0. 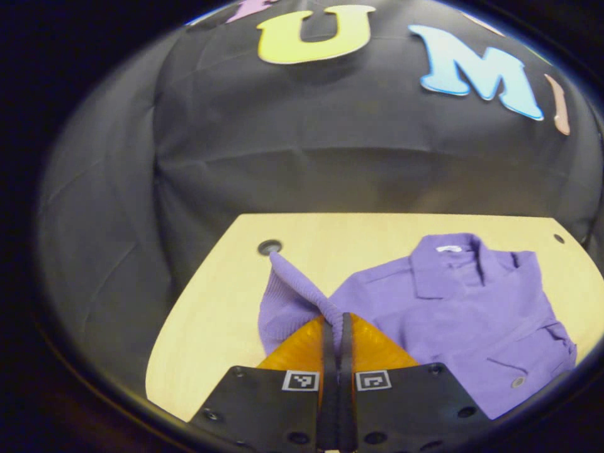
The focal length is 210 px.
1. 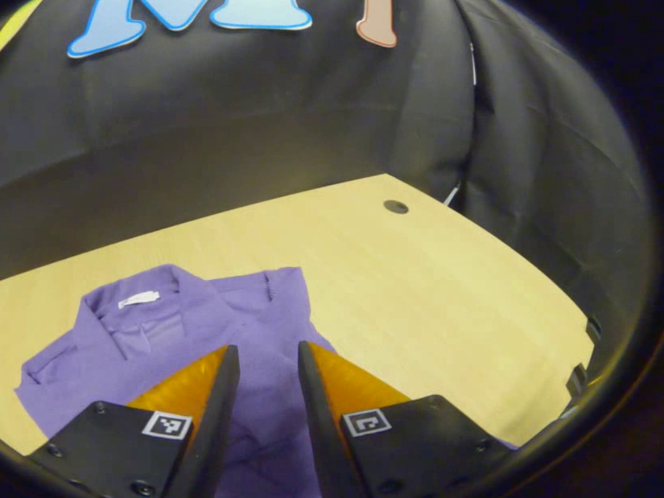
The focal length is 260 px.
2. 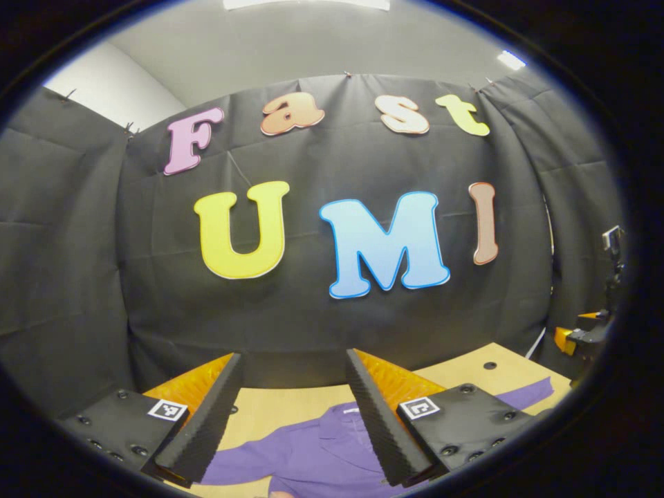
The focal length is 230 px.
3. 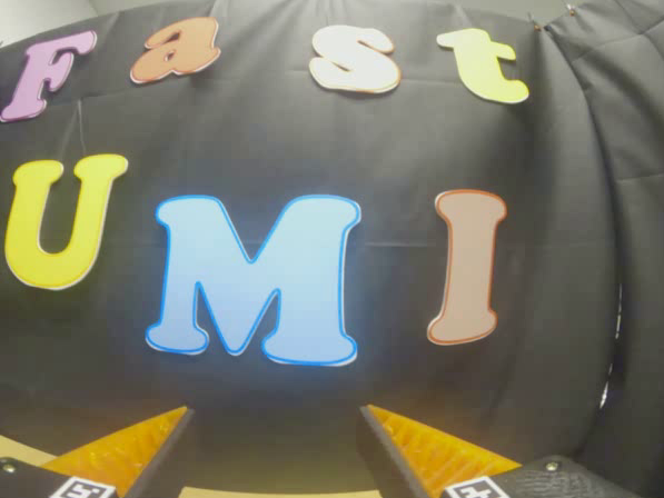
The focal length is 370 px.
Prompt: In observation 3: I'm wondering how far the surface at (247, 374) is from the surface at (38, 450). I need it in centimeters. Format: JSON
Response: {"estimate_cm": 55.2}

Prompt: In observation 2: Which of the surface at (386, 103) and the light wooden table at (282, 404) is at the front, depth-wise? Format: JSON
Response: {"estimate": "light wooden table at (282, 404)"}

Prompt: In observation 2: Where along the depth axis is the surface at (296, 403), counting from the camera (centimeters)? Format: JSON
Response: {"estimate_cm": 53.1}

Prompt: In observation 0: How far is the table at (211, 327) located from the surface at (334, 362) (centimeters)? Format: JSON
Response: {"estimate_cm": 27.1}

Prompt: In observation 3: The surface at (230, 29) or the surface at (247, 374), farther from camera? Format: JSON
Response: {"estimate": "surface at (230, 29)"}

